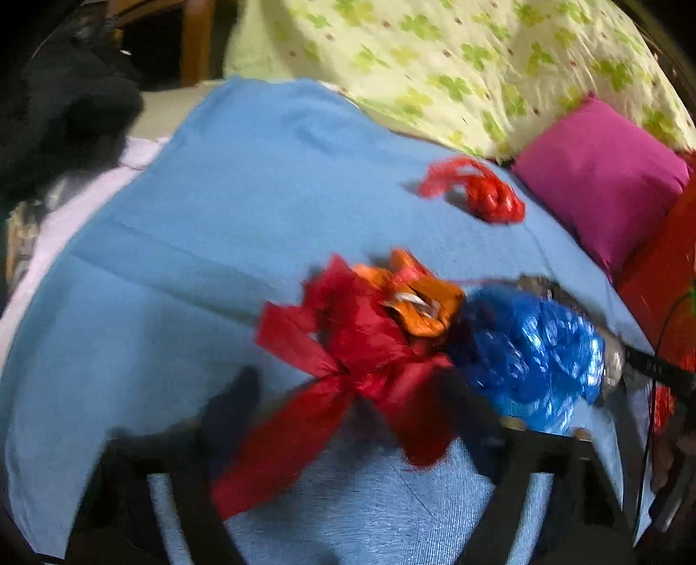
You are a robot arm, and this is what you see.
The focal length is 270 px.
Q1. Does the red plastic bag at (348,370) lie beyond 6cm of the camera? Yes or no?
A1. Yes.

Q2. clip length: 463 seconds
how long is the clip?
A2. the clip is 463 seconds long.

Q3. How far from the blue foil wrapper at (530,352) is the red plastic bag at (348,370)? Tell me briefly.
A3. Best guess: 8.8cm.

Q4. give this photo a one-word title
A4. wrappers

Q5. Report the depth value at the point at (431,402). Tell me briefly.
A5. 10.4cm.

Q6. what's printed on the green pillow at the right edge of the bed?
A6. the pillow at the right is actually magenta, and it looks plain with no print.

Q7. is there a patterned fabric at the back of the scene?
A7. yep, there is

